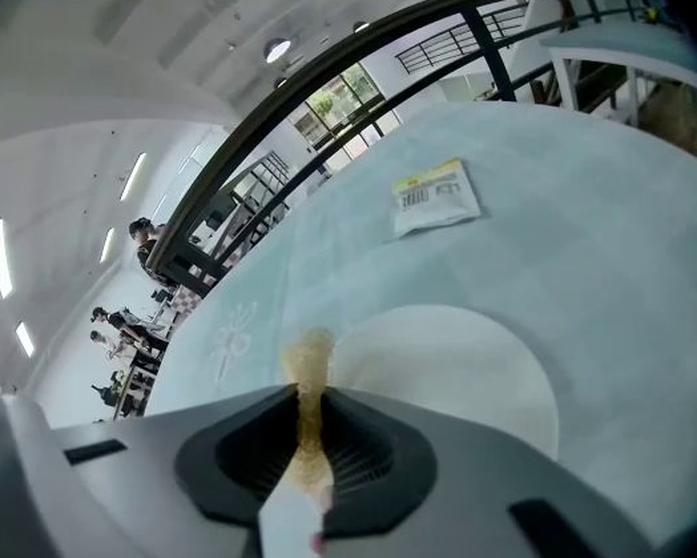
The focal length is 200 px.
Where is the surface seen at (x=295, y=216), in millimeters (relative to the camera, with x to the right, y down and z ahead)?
(-118, -145, 439)

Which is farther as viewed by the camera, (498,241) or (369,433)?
(498,241)

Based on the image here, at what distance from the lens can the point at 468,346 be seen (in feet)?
0.347

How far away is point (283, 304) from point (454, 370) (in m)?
0.211

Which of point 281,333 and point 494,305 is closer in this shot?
point 494,305

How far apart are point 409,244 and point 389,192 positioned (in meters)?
0.111

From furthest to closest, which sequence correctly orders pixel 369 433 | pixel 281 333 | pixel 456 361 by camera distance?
1. pixel 281 333
2. pixel 456 361
3. pixel 369 433

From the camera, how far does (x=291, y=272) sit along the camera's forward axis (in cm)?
29.3

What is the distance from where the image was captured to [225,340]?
30.3 cm

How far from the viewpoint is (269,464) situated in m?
0.066

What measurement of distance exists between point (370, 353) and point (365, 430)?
7.5cm

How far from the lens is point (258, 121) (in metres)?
0.440

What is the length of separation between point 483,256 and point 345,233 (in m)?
0.171

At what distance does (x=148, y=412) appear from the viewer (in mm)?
363

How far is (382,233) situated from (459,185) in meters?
0.094

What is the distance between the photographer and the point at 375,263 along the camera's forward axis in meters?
0.200

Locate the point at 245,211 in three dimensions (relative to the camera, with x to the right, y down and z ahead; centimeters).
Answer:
(-98.2, -67.7, 174.2)

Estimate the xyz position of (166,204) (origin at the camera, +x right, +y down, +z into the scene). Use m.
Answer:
(-3.824, -1.696, 3.143)

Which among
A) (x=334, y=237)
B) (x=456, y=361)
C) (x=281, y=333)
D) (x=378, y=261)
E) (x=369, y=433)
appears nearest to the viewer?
(x=369, y=433)

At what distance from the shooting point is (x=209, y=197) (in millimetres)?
530

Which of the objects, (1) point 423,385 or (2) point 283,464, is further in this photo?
(1) point 423,385

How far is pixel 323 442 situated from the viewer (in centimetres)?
9.1

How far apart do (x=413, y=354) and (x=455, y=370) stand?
0.028 meters
